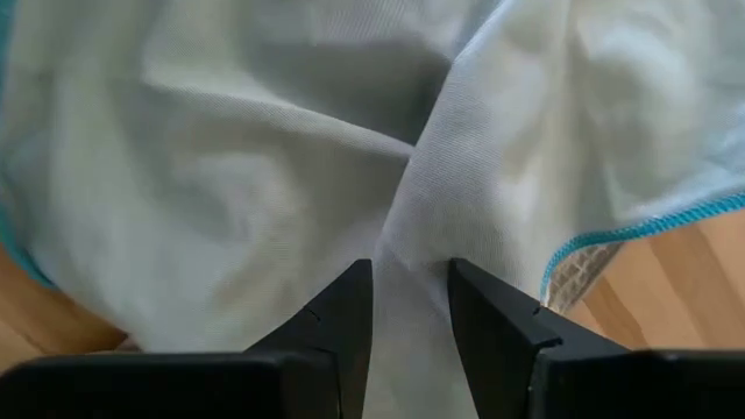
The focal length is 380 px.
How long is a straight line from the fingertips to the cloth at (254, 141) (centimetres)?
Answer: Measured at the fingertips, my distance to the cloth at (254, 141) is 6.7 centimetres.
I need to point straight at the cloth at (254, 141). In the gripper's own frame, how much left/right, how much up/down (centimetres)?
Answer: The in-plane displacement from the gripper axis to the cloth at (254, 141) amounts to 5.1 centimetres to the left and 3.4 centimetres up.
